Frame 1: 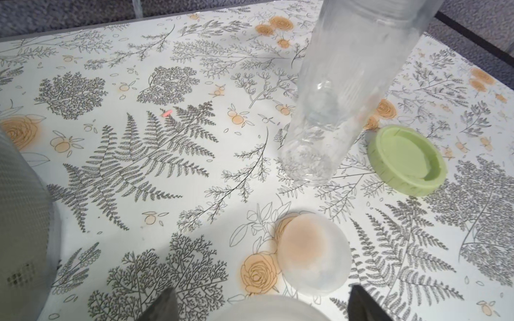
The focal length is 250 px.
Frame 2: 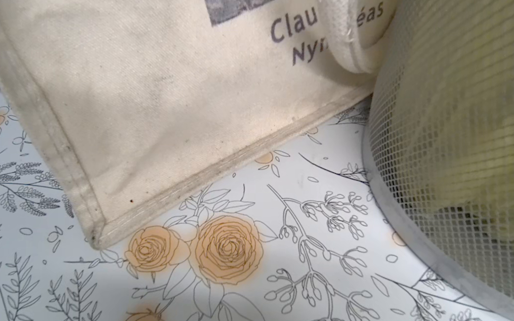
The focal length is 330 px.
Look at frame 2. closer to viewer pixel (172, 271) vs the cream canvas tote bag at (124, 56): The cream canvas tote bag at (124, 56).
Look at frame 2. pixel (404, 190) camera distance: 17.7 centimetres.
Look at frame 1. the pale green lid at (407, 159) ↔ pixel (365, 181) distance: 5.9 centimetres.
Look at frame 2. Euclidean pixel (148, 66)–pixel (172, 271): 9.8 centimetres.
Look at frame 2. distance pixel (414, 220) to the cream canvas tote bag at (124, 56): 16.1 centimetres.
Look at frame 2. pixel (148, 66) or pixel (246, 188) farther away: Pixel (246, 188).
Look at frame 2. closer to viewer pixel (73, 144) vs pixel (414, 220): Pixel (73, 144).
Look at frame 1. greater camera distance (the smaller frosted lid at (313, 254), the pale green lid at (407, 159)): The pale green lid.
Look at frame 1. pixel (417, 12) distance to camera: 11.4 centimetres.
